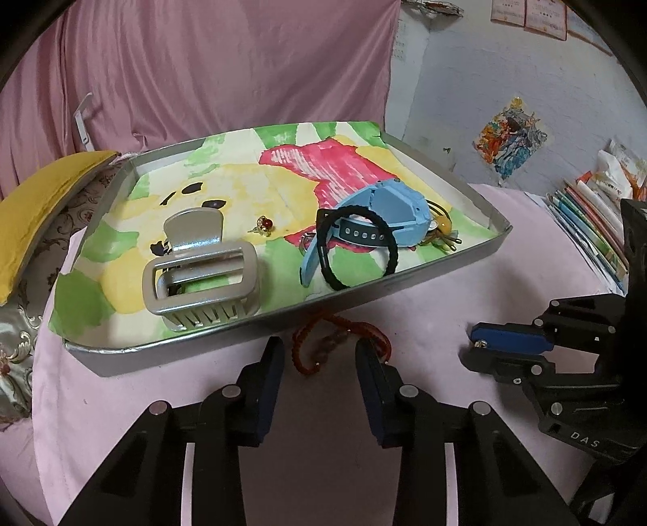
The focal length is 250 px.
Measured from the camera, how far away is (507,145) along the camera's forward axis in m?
0.695

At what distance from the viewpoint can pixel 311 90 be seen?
0.916 meters

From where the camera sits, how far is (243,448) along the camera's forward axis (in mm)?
91

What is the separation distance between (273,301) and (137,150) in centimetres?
125.7

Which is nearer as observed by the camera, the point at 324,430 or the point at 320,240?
the point at 324,430

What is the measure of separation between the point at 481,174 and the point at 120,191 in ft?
4.072

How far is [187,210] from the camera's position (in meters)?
0.111

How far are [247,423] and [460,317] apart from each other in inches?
5.88

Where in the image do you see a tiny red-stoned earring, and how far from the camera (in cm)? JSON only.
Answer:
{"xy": [264, 225], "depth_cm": 16.7}

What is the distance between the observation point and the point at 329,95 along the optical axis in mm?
962

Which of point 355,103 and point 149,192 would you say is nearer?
point 149,192

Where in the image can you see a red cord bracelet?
(335, 344)

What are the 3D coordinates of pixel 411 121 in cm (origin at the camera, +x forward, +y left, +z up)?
(118.3, -54.9, 95.1)

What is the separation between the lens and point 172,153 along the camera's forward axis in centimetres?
22.5

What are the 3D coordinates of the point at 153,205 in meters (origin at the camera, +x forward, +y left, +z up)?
(0.191, 0.159, 0.073)

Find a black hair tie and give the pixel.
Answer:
[358, 247]

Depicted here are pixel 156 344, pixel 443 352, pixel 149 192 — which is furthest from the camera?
pixel 149 192

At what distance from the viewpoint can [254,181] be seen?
227mm

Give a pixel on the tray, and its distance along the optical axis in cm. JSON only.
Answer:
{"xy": [403, 278], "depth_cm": 13.2}

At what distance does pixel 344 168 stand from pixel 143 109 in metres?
1.142

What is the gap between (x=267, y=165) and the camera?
9.90 inches

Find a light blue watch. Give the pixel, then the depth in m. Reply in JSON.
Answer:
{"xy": [387, 211], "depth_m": 0.179}
